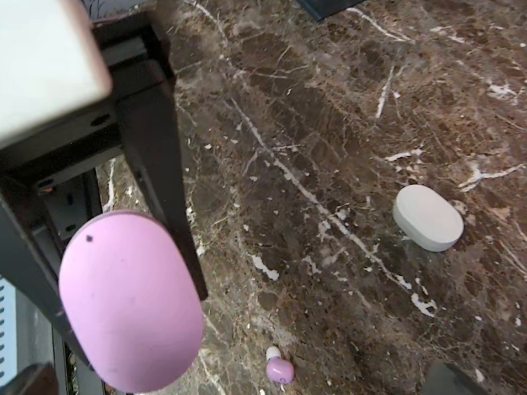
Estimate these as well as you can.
The object referred to as the lilac charging case is roughly 5.9 centimeters long.
The Euclidean distance from the lilac earbud at x=280, y=368 to the lilac charging case at x=128, y=294 measures 20.6 centimeters.
From the viewpoint of this photo, the lilac earbud at x=280, y=368 is 28.7 centimeters away.
